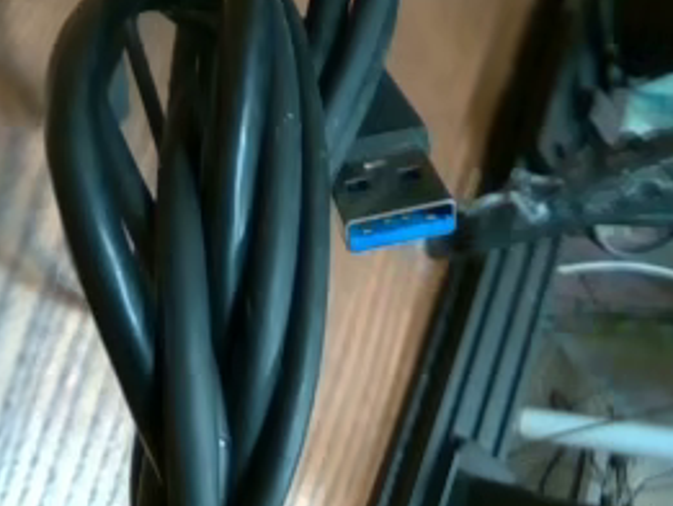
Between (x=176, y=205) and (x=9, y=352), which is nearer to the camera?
(x=176, y=205)

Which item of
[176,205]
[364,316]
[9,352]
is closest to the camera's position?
[176,205]

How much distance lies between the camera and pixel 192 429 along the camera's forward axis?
0.239 feet

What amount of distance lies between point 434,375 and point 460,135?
108 mm

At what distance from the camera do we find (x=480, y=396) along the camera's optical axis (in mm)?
368

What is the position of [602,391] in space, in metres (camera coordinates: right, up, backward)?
(0.711, -0.378, -2.419)

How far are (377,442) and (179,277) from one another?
279 millimetres

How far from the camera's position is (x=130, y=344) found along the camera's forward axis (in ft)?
0.251

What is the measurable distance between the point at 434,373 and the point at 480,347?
24 millimetres

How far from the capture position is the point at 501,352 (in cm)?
38.1

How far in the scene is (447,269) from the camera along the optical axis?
14.98 inches

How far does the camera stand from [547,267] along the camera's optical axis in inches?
16.30

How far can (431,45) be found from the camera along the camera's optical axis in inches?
14.53

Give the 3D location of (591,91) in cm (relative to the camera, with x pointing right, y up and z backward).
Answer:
(11.9, 7.6, -42.2)

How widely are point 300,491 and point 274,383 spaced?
24.1cm

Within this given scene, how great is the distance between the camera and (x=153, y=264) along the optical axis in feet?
0.258

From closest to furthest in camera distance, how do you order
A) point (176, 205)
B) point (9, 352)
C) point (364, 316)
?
1. point (176, 205)
2. point (9, 352)
3. point (364, 316)

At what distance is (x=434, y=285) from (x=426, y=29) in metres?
0.109

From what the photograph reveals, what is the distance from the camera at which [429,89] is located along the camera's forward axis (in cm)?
36.8

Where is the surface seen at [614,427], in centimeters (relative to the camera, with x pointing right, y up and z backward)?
(47.9, -30.6, -155.4)

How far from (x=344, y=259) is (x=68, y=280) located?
0.123 metres
